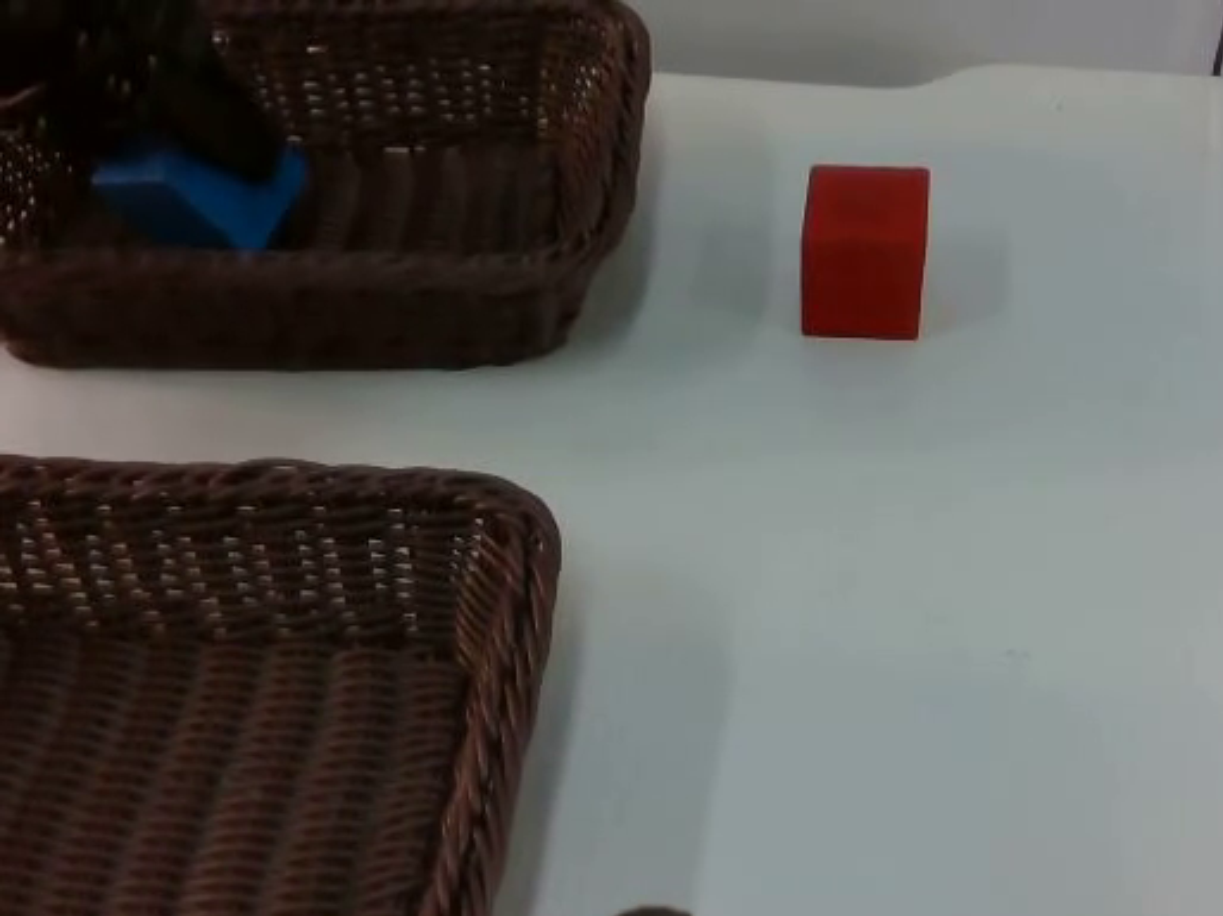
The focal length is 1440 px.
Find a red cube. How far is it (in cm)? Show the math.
Position in the image: (869, 212)
Opposite edges: (860, 336), (868, 167)
Apparent span = √((868 - 860)² + (336 - 167)²) = 169 px
Physical span ≈ 6.7 cm
Distance = focal length × physical span / apparent span = 1440 × 6.7 / 169 = 57.1 cm
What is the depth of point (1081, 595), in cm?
50.6
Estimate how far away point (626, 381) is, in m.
0.586
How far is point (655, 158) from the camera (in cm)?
68.6
